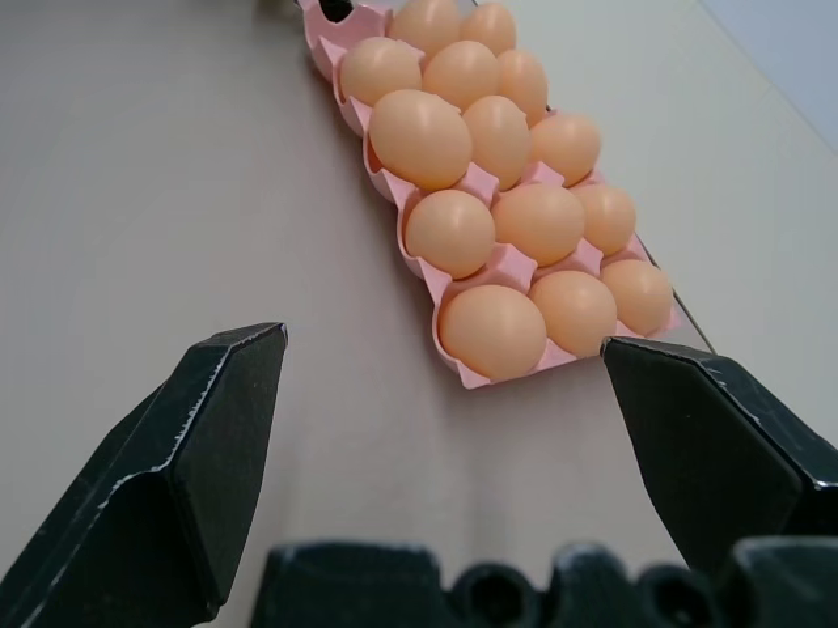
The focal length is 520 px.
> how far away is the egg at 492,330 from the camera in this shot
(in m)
Close to 0.201 metres.
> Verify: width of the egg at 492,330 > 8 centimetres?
No.
